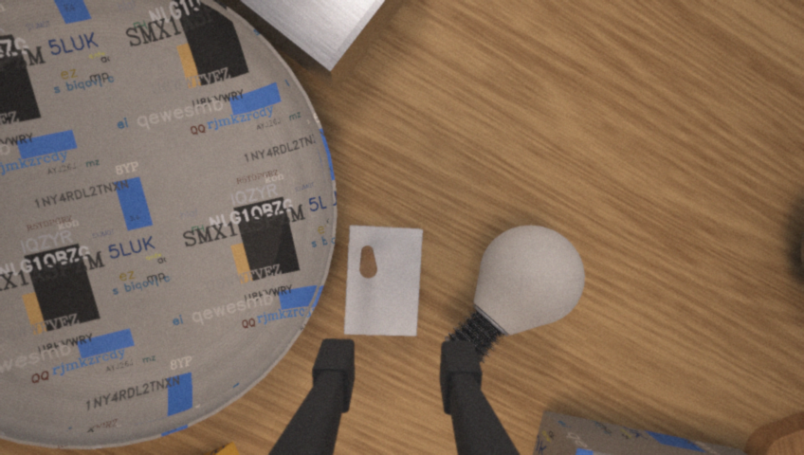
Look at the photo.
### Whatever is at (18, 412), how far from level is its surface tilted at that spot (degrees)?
36

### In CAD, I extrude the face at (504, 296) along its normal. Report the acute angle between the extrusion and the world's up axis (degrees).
42

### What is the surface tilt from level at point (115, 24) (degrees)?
18

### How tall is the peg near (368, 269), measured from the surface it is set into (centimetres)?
6.6

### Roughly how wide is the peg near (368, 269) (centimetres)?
0.7

